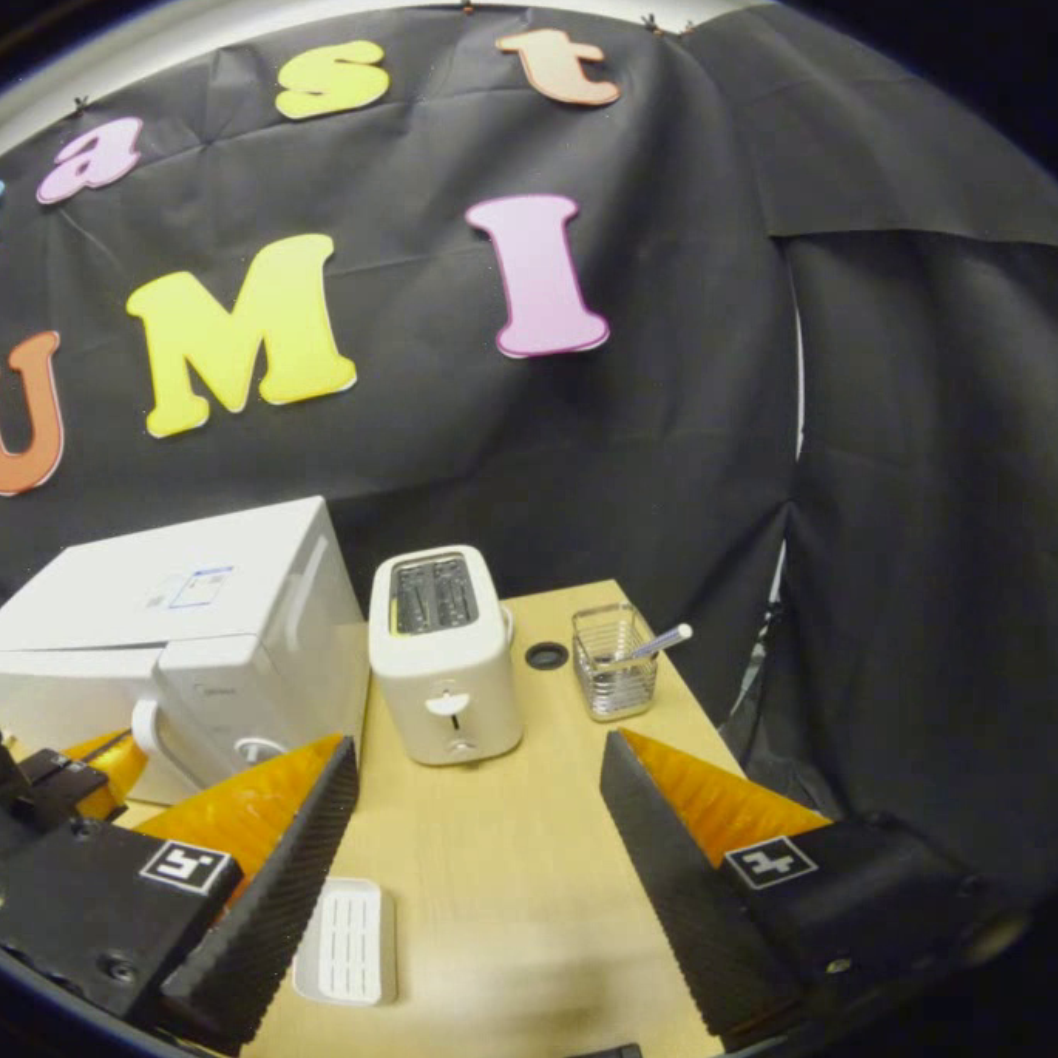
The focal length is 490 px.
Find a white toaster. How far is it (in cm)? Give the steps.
Position in the image: (444, 629)
Endpoints: (369, 662), (506, 649)
Size in the image = sqrt((506 - 369)**2 + (662 - 649)**2) = 138 px
Physical size ~ 11.0 cm
Depth = focal length * physical size / size in the image = 490 * 11.0 / 138 = 39.1 cm
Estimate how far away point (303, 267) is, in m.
0.599
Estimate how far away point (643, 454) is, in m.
0.733
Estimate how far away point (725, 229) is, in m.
0.567
